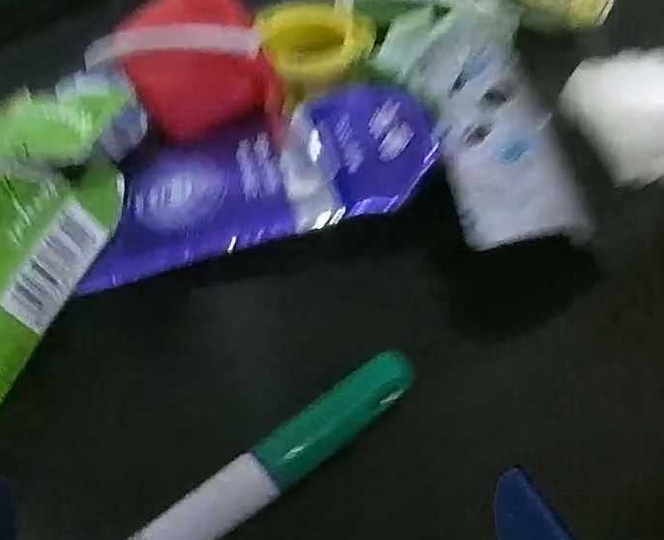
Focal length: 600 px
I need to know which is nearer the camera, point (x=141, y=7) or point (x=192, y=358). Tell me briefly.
Comparing how far point (x=141, y=7) and point (x=192, y=358) are from the camera, the nearer is point (x=192, y=358).
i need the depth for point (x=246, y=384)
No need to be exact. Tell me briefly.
Point (x=246, y=384) appears at a camera distance of 0.17 metres.
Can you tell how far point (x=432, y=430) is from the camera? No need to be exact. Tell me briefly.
From the lens, point (x=432, y=430) is about 0.16 metres away.
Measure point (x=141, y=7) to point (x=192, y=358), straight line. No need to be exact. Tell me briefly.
The actual distance between point (x=141, y=7) and point (x=192, y=358) is close to 0.22 metres.
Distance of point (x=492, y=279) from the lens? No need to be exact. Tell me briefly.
Point (x=492, y=279) lies at roughly 0.19 metres from the camera.
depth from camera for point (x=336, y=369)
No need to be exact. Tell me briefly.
The estimated depth of point (x=336, y=369) from the camera is 0.17 metres.
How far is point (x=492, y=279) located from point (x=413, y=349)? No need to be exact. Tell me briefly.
In the real scene, point (x=492, y=279) and point (x=413, y=349) are separated by 0.04 metres, point to point.
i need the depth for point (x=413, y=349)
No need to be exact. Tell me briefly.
The estimated depth of point (x=413, y=349) from the camera is 0.17 metres.
